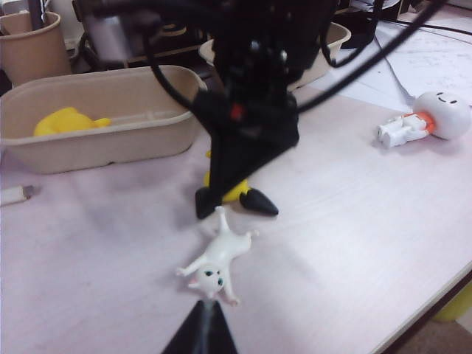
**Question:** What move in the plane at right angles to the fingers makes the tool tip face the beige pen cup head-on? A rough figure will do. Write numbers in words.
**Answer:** One hundred ninety-four millimetres left and twenty-six millimetres up

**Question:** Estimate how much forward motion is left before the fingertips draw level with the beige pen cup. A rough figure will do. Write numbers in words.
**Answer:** Two hundred seventy-two millimetres

